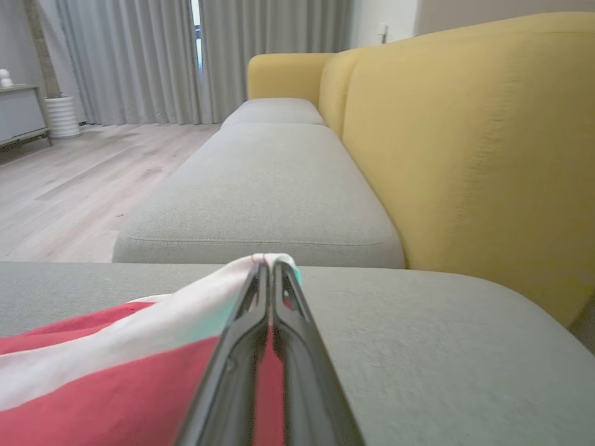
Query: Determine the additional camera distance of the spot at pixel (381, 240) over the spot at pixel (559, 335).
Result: 0.231 meters.
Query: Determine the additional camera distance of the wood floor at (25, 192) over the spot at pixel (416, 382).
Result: 1.333 meters.
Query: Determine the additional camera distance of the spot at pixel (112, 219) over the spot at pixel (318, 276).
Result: 0.930 meters.
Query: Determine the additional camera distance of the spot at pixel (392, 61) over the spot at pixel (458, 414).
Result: 0.628 meters.
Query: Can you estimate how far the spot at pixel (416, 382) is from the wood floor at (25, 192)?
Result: They're about 2.139 meters apart.
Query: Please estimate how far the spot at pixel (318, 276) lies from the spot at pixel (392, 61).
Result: roughly 0.711 meters
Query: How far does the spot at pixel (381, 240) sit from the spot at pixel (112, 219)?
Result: They're about 1.252 meters apart.
